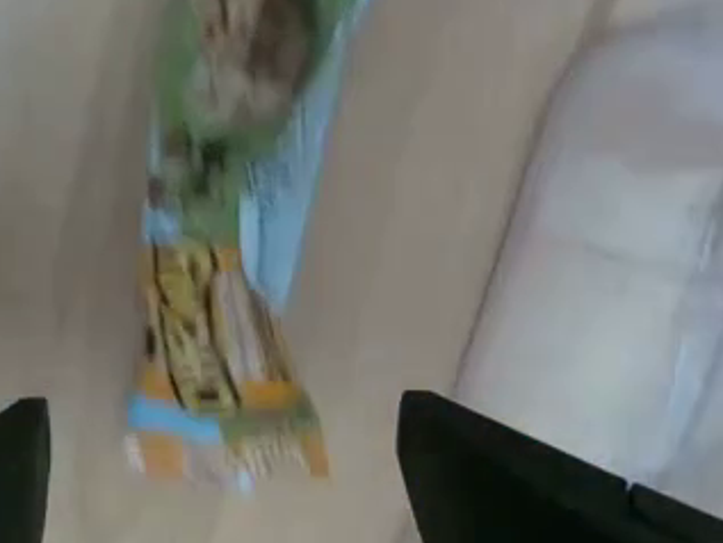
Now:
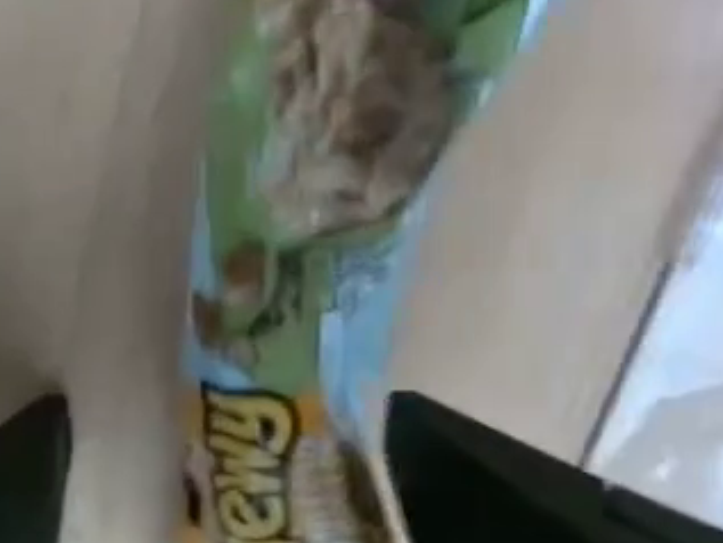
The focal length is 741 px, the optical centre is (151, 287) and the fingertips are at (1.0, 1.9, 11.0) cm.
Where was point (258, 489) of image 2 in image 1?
[189, 310]
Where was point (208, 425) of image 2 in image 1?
[156, 271]
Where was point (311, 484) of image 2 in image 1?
[226, 307]
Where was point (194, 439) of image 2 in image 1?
[148, 289]
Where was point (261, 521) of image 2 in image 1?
[192, 338]
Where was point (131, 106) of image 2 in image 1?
[113, 59]
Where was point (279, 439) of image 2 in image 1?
[203, 273]
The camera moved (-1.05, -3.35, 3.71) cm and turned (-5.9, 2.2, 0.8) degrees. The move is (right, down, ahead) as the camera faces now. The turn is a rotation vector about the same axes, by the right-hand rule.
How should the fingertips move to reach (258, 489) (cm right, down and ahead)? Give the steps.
Same point in image 1: (189, 310)
Lens distortion: small
Corrected for the turn = (189, 310) rotated by (5.9, -2.2, -0.8) degrees = (160, 233)
Disparity in y = 233 − 489 = -256 px
Pixels from centre = 233 − 287 = -54 px
Depth = (focal length × move down − pixels from centre × move ahead) ÷ disparity = (741 × (-3.35) − (-54) × 3.71) ÷ (-256) = (-2482.35 − (-200.34)) ÷ (-256) = -2282.01 ÷ (-256) = 8.9 cm
Right of the camera = (x − centre x) × depth ÷ focal length = (258 − 151) × 8.9 ÷ 741 = 1.3 cm
Down from the camera = (y − centre y) × depth ÷ focal length = (489 − 287) × 8.9 ÷ 741 = 2.4 cm
Offset = (right, down, depth) − fingertips = (1.3, 2.4, 8.9) − (1.0, 1.9, 11.0) = (0.3, 0.5, -2.1) cm
Would closing now pinch that exact spot? yes
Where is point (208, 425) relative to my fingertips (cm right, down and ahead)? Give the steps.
Same point in image 1: (156, 271)
Lens distortion: small
Corrected for the turn = (156, 271) rotated by (5.9, -2.2, -0.8) degrees = (127, 194)
Disparity in y = 194 − 425 = -231 px
Pixels from centre = 194 − 287 = -93 px
Depth = (focal length × move down − pixels from centre × move ahead) ÷ disparity = (741 × (-3.35) − (-93) × 3.71) ÷ (-231) = (-2482.35 − (-345.03)) ÷ (-231) = -2137.32 ÷ (-231) = 9.3 cm
Right of the camera = (x − centre x) × depth ÷ focal length = (208 − 151) × 9.3 ÷ 741 = 0.7 cm
Down from the camera = (y − centre y) × depth ÷ focal length = (425 − 287) × 9.3 ÷ 741 = 1.7 cm
Offset = (right, down, depth) − fingertips = (0.7, 1.7, 9.3) − (1.0, 1.9, 11.0) = (-0.3, -0.2, -1.7) cm
Would closing now pinch that exact spot? yes
